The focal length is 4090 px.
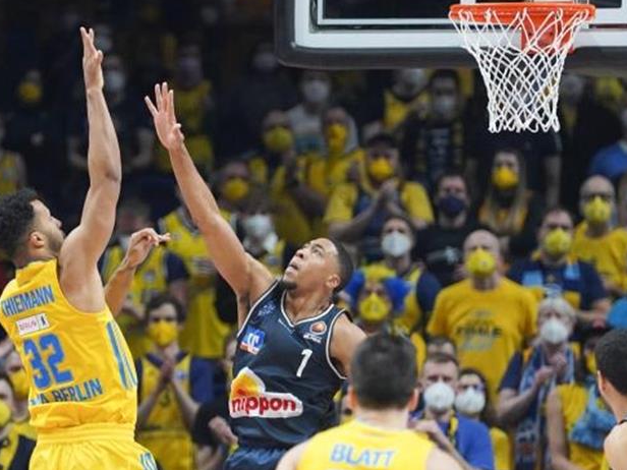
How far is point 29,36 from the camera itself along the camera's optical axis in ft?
99.8

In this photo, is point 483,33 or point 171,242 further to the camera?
point 171,242

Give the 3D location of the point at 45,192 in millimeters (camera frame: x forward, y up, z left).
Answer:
(28843, 298, 1890)

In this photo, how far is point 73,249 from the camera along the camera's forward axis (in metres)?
15.6

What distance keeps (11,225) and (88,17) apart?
15.2m

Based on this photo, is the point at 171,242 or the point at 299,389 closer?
the point at 299,389

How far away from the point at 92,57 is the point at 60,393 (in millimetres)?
1307

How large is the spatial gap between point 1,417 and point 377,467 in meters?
11.4

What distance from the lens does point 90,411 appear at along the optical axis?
15697 mm

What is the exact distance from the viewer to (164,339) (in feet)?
81.2

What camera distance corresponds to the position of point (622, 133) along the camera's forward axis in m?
27.1

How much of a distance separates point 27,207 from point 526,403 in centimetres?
789

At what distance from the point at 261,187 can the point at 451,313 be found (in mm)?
3312

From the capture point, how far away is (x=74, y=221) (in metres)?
28.8

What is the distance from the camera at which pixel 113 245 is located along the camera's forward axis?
88.2ft

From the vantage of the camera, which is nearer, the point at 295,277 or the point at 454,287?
the point at 295,277

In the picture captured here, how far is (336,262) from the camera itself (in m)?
16.7

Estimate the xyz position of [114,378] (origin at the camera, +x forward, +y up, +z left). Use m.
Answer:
(15.76, -0.55, 0.77)

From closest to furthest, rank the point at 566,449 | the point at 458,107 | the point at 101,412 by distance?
the point at 101,412
the point at 566,449
the point at 458,107

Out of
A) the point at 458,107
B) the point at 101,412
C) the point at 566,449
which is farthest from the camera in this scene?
the point at 458,107

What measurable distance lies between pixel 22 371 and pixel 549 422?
3068mm

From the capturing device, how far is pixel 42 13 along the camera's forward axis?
30665mm

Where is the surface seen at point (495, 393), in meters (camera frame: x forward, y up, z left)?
(23.69, -0.92, -1.05)
